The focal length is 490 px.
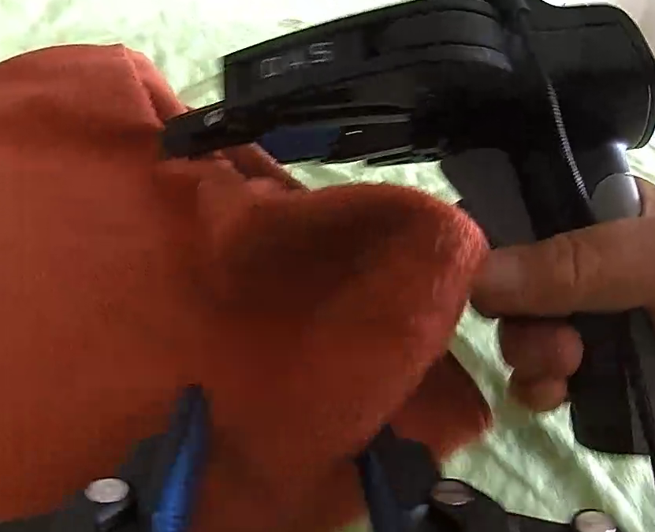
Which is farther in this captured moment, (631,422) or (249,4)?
(249,4)

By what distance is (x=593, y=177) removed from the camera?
12.3 centimetres

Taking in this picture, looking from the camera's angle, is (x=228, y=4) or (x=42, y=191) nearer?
(x=42, y=191)

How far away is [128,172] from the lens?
19.6 cm

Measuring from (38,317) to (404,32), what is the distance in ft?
0.465

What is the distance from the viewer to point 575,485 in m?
0.166

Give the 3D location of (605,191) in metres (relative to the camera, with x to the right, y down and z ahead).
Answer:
(0.080, -0.021, 0.122)

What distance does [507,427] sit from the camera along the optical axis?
183 millimetres

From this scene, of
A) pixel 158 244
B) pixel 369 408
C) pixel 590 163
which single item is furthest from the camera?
pixel 158 244

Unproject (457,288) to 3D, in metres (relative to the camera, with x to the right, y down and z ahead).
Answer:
(0.030, 0.005, 0.108)

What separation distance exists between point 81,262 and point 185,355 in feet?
0.177

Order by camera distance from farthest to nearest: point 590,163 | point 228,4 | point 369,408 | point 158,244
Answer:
point 228,4, point 158,244, point 590,163, point 369,408

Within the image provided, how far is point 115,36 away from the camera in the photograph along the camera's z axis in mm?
321

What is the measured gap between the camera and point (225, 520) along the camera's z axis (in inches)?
4.38

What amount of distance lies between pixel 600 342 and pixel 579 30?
0.283ft

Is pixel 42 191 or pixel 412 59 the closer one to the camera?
pixel 412 59

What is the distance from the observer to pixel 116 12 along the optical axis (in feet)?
1.118

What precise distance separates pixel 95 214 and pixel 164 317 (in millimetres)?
57

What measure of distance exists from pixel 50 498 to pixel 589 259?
157 mm

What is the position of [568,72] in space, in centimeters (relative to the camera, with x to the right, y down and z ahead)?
(6.4, -5.0, 11.0)

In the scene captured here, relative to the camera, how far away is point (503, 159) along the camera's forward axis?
13.6 cm

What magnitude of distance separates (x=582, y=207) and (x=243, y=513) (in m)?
0.120

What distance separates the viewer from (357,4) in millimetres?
475
